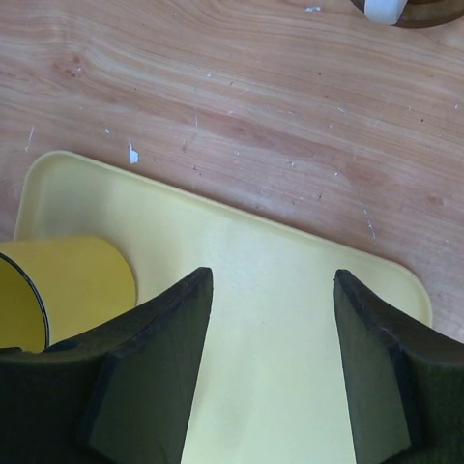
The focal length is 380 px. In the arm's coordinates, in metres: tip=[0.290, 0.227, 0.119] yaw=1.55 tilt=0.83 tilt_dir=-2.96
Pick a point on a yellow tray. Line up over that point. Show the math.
Yellow tray: at (270, 401)
Where the gripper would land: (311, 251)
Error right in the picture ≈ -0.030 m
Error up in the picture ≈ -0.109 m
Picture right, in the arm's axes = (cos(yaw), sin(yaw)) = (cos(1.55), sin(1.55)) = (0.021, 1.000)
Picture up, in the arm's axes = (-sin(yaw), cos(yaw)) = (-1.000, 0.021)
Move = error right × picture right + error up × picture up = -0.030 × (0.021, 1.000) + (-0.109) × (-1.000, 0.021) = (0.108, -0.032) m
New position = tip + move = (0.290, 0.227) + (0.108, -0.032) = (0.398, 0.195) m
Distance to move = √(0.108² + (-0.032)²) = 0.113 m
Already lined up (within 0.02 m)? 0.113 ≥ 0.02, so no
